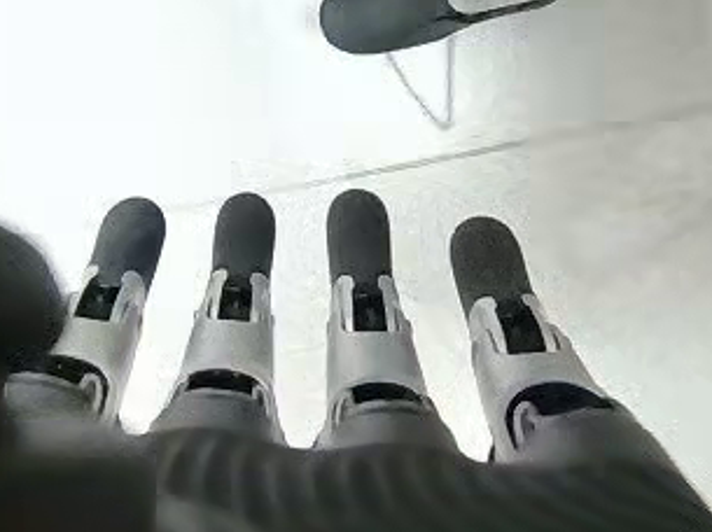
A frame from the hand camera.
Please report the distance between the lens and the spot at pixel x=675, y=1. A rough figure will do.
Roughly 0.50 metres.

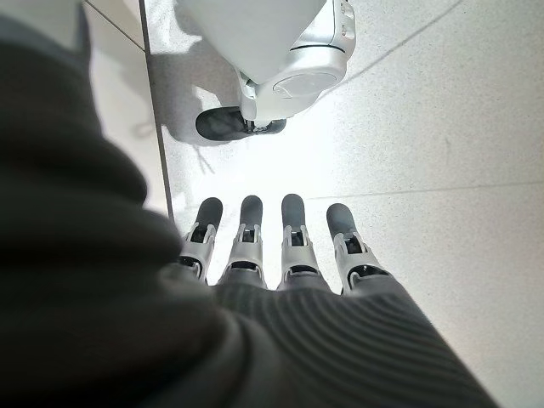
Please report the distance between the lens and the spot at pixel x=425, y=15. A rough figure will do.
Roughly 0.46 metres.

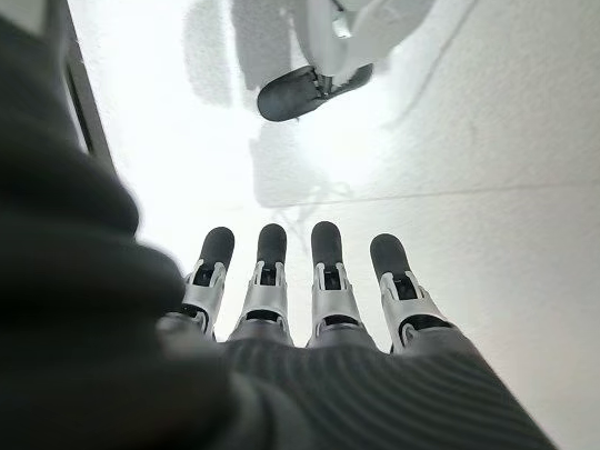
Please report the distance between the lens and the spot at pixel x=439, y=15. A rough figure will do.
Roughly 0.47 metres.

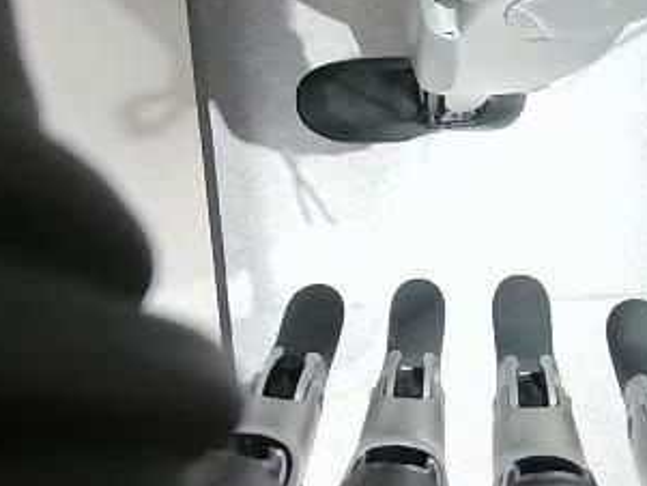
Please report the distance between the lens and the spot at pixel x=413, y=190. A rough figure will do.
Roughly 0.51 metres.

